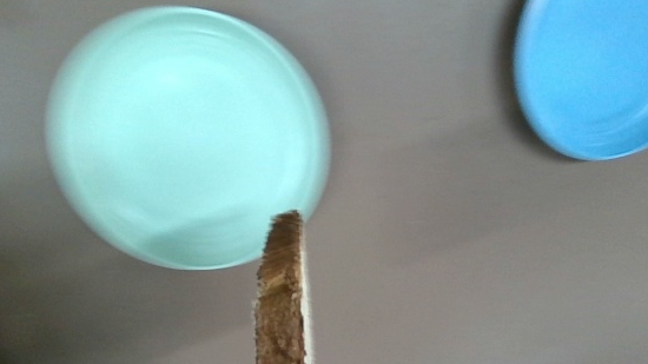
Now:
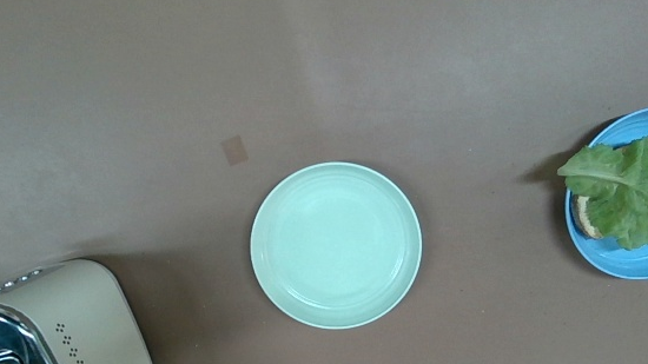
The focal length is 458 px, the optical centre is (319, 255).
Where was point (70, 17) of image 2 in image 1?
out of view
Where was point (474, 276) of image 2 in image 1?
[401, 174]
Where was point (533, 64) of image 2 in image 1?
out of view
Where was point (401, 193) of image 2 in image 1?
[285, 56]
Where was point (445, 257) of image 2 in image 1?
[361, 151]
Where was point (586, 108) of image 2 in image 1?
out of view
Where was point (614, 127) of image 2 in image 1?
out of view
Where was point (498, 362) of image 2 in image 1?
[439, 284]
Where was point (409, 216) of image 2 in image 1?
[302, 92]
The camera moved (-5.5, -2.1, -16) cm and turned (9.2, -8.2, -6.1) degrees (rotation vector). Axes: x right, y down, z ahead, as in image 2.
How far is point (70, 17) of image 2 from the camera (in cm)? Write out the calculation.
Match in image 1: out of view, so can't triangulate
Depth: about 49.5 cm
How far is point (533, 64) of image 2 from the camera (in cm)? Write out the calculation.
Match in image 1: out of view, so can't triangulate
Depth: about 50.7 cm
